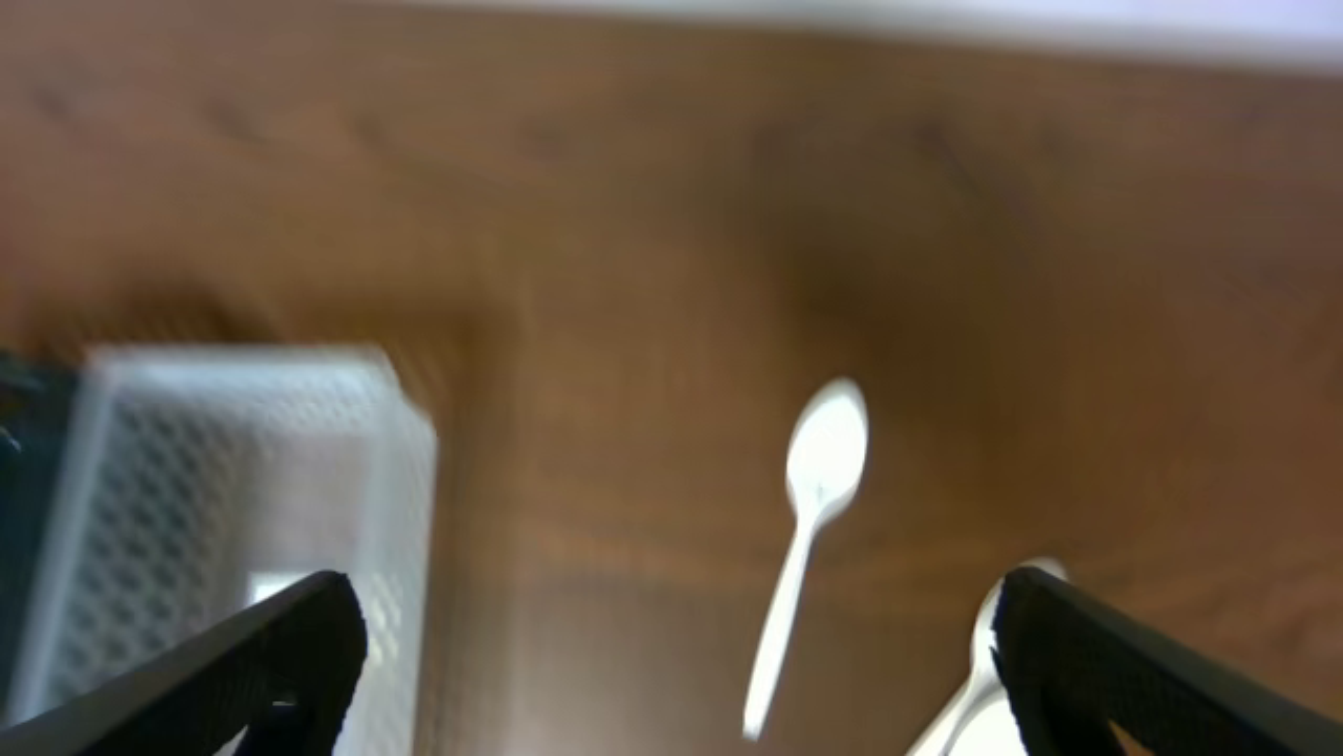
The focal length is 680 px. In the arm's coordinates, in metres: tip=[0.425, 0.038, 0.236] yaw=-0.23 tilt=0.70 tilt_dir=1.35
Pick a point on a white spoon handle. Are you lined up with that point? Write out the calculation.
White spoon handle: at (777, 631)
Going straight down, the gripper lands at: (670, 582)
Error right in the image: about 0.053 m
Error up in the image: about -0.023 m
Image right, in the arm's axes = (cos(yaw), sin(yaw)) = (cos(-0.23), sin(-0.23)) = (0.974, -0.228)
Image up, in the arm's axes = (-sin(yaw), cos(yaw)) = (0.228, 0.974)
Move = error right * image right + error up * image up = 0.053 * (0.974, -0.228) + (-0.023) * (0.228, 0.974) = (0.046, -0.034) m
Goal = tip + move = (0.425, 0.038) + (0.046, -0.034) = (0.471, 0.004) m
Length of the move = sqrt(0.046^2 + (-0.034)^2) = 0.057 m
Lined up (within 0.02 m)? 0.057 >= 0.02, so no
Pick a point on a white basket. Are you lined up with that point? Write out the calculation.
White basket: at (248, 473)
Going straight down, the gripper lands at: (670, 582)
Error right in the image: about -0.216 m
Error up in the image: about 0.050 m
Image right, in the arm's axes = (cos(yaw), sin(yaw)) = (cos(-0.23), sin(-0.23)) = (0.974, -0.228)
Image up, in the arm's axes = (-sin(yaw), cos(yaw)) = (0.228, 0.974)
Move = error right * image right + error up * image up = -0.216 * (0.974, -0.228) + 0.050 * (0.228, 0.974) = (-0.199, 0.098) m
Goal = tip + move = (0.425, 0.038) + (-0.199, 0.098) = (0.226, 0.136) m
Length of the move = sqrt((-0.199)^2 + 0.098^2) = 0.222 m
Lined up (within 0.02 m)? 0.222 >= 0.02, so no
